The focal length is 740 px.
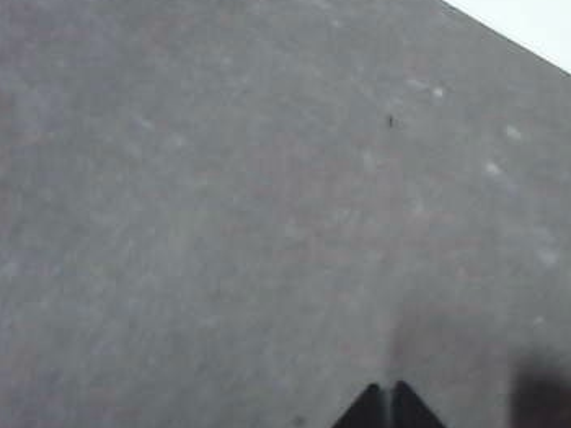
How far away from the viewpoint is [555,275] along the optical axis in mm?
427

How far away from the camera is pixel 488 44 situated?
2.234ft

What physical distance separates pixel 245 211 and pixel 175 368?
0.101 m

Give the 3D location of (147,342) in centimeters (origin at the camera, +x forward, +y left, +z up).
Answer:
(27.9, 4.9, -4.6)

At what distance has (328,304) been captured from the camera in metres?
0.331

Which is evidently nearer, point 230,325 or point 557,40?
point 230,325

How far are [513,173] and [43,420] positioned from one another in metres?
0.361

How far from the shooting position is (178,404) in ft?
0.868

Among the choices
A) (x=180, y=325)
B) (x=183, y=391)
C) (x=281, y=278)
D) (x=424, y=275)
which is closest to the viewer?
(x=183, y=391)

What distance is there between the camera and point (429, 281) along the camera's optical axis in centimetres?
37.3

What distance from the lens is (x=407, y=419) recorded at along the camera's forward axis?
11.0 centimetres

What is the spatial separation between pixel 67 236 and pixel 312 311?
10.2cm

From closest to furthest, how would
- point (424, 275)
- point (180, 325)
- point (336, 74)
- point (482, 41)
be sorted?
point (180, 325), point (424, 275), point (336, 74), point (482, 41)

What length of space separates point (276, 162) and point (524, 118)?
0.280 meters

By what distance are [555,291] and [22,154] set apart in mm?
286

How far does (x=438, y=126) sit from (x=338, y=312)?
8.73 inches

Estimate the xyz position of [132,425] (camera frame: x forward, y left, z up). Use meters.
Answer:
(0.252, 0.049, -0.069)

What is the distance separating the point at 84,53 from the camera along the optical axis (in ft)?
1.305

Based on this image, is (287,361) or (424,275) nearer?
(287,361)

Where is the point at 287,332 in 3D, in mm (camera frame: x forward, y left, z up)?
(309, -1, -49)

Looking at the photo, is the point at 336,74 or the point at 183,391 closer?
the point at 183,391

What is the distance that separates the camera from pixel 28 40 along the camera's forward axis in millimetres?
387

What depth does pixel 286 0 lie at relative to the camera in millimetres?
554
